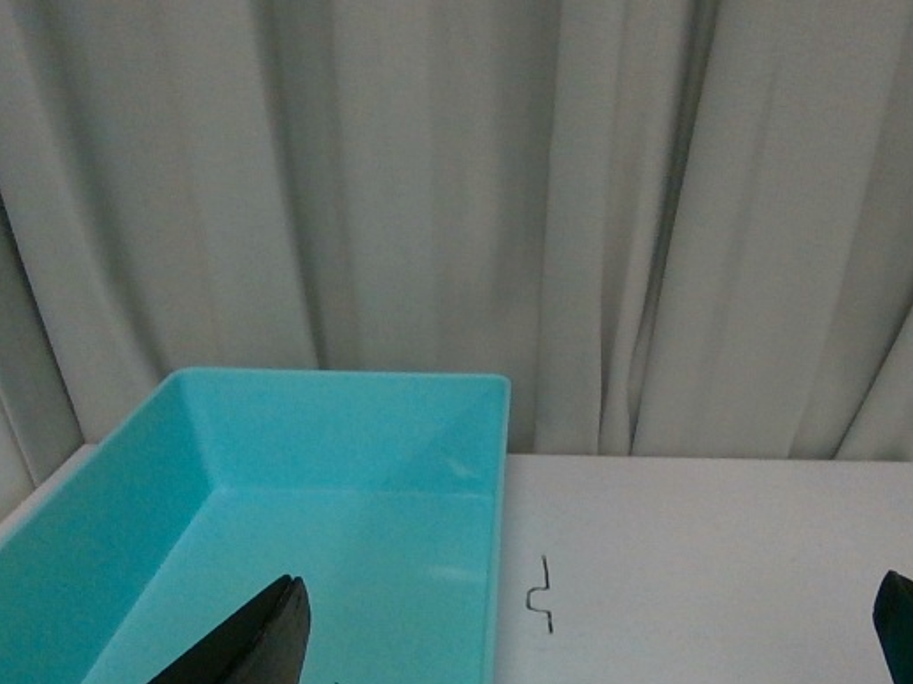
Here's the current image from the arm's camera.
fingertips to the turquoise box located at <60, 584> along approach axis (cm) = 21
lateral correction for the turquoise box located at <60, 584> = left
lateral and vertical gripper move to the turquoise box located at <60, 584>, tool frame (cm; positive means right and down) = [-26, 19]
